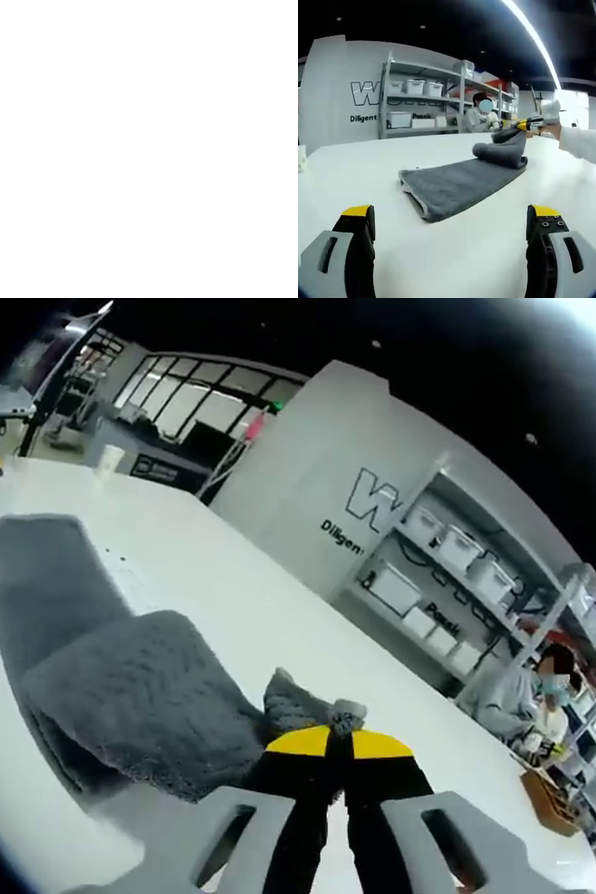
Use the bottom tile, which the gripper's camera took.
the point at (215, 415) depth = 3.24 meters.
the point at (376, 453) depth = 2.25 meters.
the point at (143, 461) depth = 1.69 meters.
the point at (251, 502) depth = 2.58 meters.
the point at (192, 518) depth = 0.73 meters.
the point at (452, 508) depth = 2.06 meters.
